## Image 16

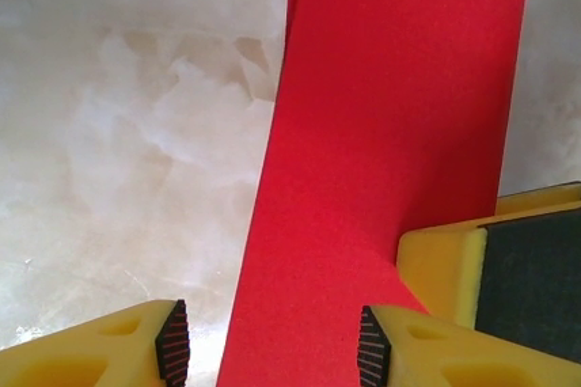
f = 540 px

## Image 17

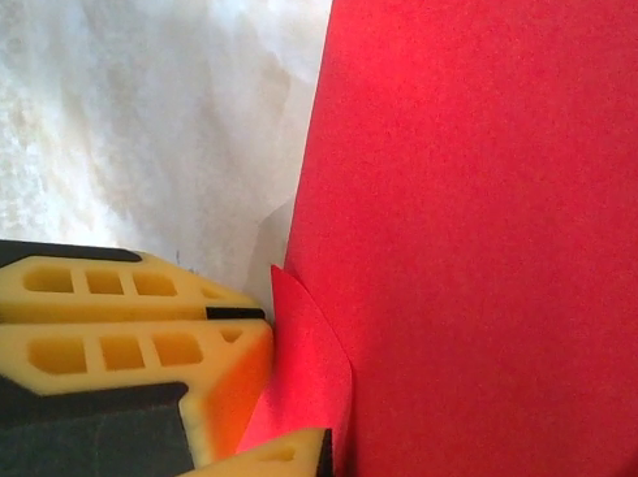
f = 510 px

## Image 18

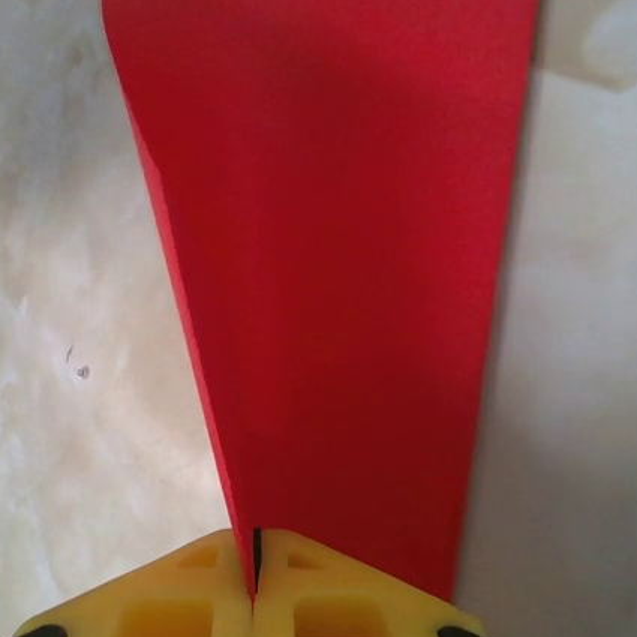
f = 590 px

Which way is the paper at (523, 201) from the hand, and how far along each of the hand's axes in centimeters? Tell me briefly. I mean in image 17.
Should be 2.5 cm to the right, 4.8 cm up and 0.0 cm back.

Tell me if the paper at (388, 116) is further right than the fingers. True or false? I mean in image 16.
true

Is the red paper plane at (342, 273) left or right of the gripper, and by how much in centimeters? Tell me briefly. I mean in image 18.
Something like 1.6 cm to the right.

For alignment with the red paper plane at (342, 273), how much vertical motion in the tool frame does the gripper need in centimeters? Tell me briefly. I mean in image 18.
Shift 3.7 cm up to line up.

